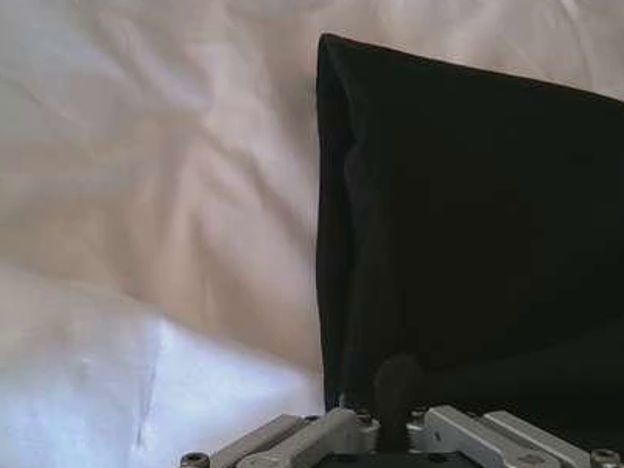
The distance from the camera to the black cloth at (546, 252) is 300 mm.
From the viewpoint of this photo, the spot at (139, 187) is 282 mm away.
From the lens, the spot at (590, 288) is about 294 mm away.
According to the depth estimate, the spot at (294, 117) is 333 mm from the camera.
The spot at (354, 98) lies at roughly 316 mm from the camera.
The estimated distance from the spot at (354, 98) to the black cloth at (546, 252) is 125 mm.
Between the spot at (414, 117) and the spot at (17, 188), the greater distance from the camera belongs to the spot at (414, 117).
